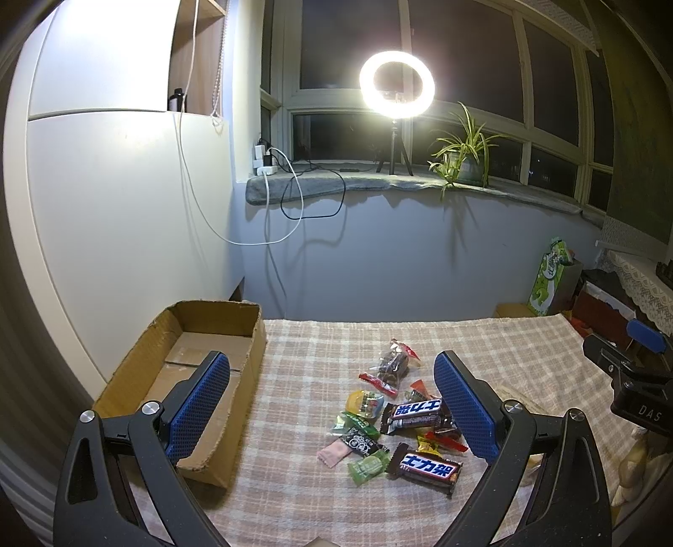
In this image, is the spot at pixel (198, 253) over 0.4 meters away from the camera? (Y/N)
Y
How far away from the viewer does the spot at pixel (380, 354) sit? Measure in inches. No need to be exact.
It's roughly 14 inches from the lens.
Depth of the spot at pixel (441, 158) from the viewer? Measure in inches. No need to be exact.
About 29 inches from the camera.
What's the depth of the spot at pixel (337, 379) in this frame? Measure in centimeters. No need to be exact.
Depth: 33 centimeters.
